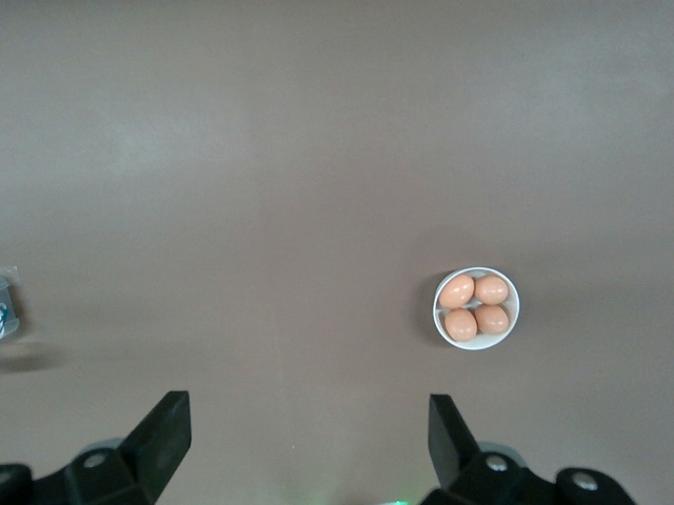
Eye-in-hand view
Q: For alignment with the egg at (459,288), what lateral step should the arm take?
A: right by 17.8 cm
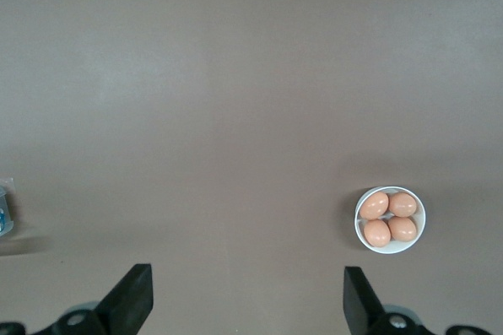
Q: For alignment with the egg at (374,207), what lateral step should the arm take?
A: right by 18.4 cm
